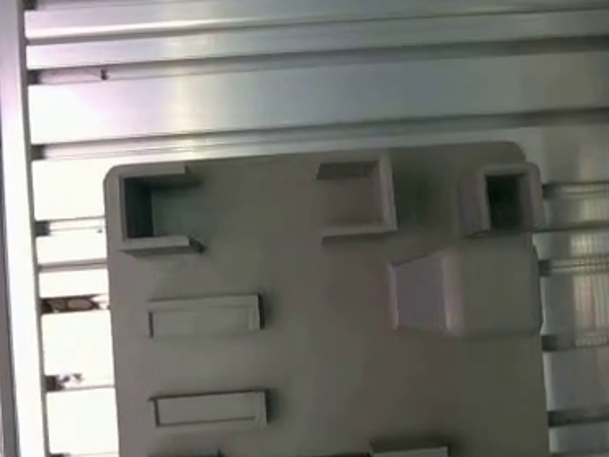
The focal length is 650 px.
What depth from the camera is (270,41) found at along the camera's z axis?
13.67 inches

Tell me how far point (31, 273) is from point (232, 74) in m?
0.146

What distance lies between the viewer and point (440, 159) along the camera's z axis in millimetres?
337

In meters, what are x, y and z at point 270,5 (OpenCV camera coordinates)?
(-0.018, -0.118, 0.349)

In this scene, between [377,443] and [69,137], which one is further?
[69,137]

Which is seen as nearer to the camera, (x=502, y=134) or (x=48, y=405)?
(x=48, y=405)

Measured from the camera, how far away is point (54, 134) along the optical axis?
339 millimetres

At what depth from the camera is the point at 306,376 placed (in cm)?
32.2

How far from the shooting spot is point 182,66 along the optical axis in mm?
346

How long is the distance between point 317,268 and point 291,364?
50mm

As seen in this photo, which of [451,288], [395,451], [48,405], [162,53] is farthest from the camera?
[162,53]

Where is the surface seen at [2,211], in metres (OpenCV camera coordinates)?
(-0.157, -0.009, 0.337)

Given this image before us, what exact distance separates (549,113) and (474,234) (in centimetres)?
8.6

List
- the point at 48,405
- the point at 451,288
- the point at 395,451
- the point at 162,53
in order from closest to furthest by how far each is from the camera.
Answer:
1. the point at 451,288
2. the point at 395,451
3. the point at 48,405
4. the point at 162,53

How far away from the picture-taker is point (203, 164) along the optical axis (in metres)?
0.332

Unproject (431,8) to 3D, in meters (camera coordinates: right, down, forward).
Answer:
(0.068, -0.117, 0.351)

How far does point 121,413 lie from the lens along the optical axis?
1.041 ft

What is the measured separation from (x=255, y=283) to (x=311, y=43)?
130 mm

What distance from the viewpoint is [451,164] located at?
1.104 feet

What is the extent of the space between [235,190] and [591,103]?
0.195 metres

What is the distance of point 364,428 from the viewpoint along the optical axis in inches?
12.61

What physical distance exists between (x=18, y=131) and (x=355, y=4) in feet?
0.617

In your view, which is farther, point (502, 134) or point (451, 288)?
point (502, 134)
